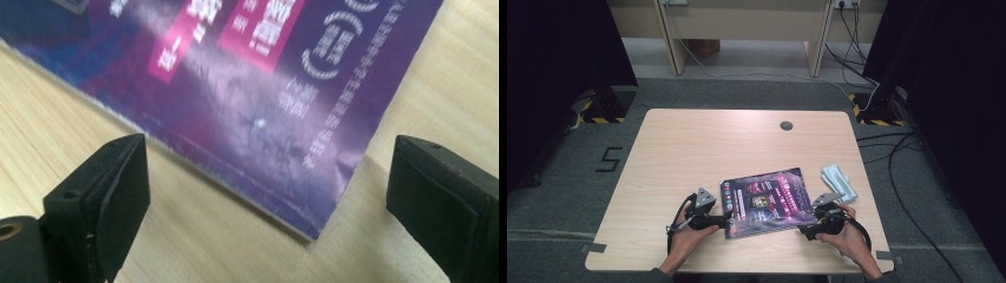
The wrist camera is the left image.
**Question:** Estimate how far from the lens the magazine at (272, 100) is. I need it in inches.
**Answer:** 4.5 inches.

**Question:** Estimate how far from the lens the spot at pixel (107, 62) is. I need it in inches.
**Answer:** 4.7 inches.

**Question:** Estimate how far from the lens the spot at pixel (252, 275) is. I need it in inches.
**Answer:** 4.1 inches.

